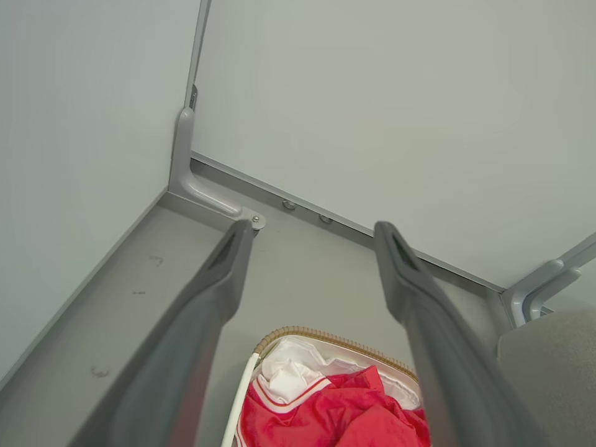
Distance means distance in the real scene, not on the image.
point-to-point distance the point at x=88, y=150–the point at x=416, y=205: 624 millimeters
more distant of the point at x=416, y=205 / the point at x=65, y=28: the point at x=416, y=205
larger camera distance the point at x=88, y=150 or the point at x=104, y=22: the point at x=88, y=150
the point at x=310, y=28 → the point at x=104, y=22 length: 342 millimeters
